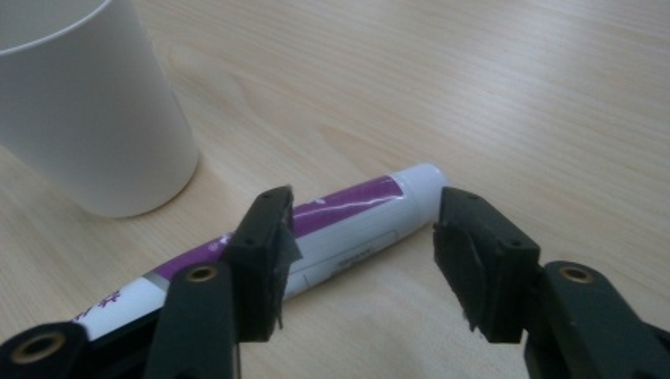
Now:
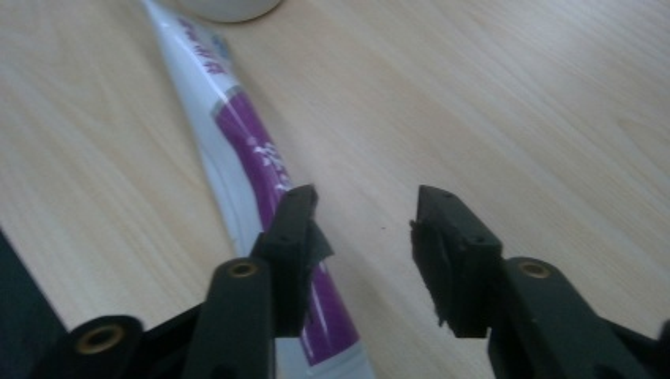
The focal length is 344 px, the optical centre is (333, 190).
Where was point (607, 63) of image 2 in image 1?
[530, 191]
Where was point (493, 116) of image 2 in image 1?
[423, 275]
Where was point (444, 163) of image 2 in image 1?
[375, 349]
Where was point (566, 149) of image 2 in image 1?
hidden
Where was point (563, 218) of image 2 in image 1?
out of view
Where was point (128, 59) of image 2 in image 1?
[16, 278]
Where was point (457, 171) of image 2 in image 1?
[391, 357]
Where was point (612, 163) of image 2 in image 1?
hidden
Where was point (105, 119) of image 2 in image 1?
out of view
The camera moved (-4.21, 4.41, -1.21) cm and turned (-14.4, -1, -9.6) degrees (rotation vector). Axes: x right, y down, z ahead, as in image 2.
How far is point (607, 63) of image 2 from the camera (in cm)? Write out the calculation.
Same point in image 1: (530, 191)
Lens distortion: small
Without the rotation = (530, 191) rotated by (14.4, 1, 9.6) degrees = (546, 138)
Shift in y = 138 - 63 = 75 px
Pixels from centre = 138 - 190 = -52 px
Depth = (focal length * move down - pixels from centre * move ahead) / shift = (344 * 4.41 - (-52) * (-1.21)) / 75 = (1517.04 - 62.92) / 75 = 1454.12 / 75 = 19.4 cm
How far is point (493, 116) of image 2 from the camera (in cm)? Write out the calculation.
Same point in image 1: (423, 275)
Lens distortion: small
Without the rotation = (423, 275) rotated by (14.4, 1, 9.6) degrees = (418, 201)
Shift in y = 201 - 116 = 85 px
Pixels from centre = 201 - 190 = 11 px
Depth = (focal length * move down - pixels from centre * move ahead) / shift = (344 * 4.41 - 11 * (-1.21)) / 85 = (1517.04 - (-13.31)) / 85 = 1530.35 / 85 = 18.0 cm
